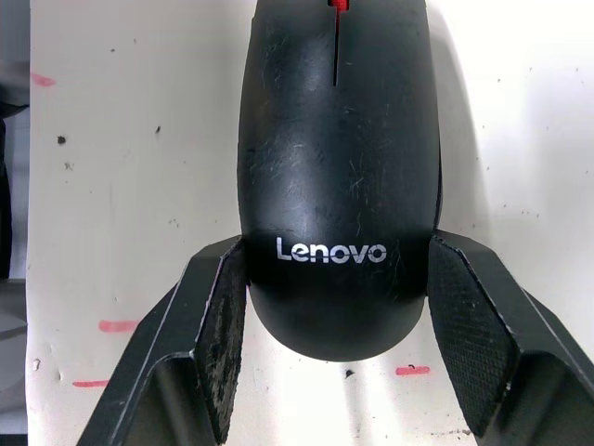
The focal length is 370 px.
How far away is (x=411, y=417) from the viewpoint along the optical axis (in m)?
0.12

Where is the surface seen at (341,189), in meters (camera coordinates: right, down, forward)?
(0.011, -0.008, 0.084)

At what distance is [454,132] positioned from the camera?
0.406ft

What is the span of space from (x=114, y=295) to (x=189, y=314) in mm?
78

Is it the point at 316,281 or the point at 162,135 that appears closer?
the point at 316,281

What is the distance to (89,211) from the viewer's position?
0.423 feet

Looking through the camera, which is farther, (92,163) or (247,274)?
(92,163)

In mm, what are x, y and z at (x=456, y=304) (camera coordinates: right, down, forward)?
(34, 17, 75)

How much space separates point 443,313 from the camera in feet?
0.27

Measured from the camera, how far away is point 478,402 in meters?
0.07

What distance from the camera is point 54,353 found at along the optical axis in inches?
4.95

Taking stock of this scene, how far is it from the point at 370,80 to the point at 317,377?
0.307 feet

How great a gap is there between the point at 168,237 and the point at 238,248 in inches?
1.88

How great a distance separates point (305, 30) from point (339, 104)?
2.2 cm

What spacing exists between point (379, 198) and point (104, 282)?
0.10m

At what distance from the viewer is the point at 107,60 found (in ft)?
0.43

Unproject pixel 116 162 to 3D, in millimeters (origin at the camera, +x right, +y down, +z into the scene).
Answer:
(-64, -22, 130)

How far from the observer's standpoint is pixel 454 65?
125mm

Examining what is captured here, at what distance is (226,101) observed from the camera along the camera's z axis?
0.13 m

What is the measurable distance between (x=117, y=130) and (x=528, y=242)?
148 mm

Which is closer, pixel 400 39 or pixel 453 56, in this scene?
pixel 400 39
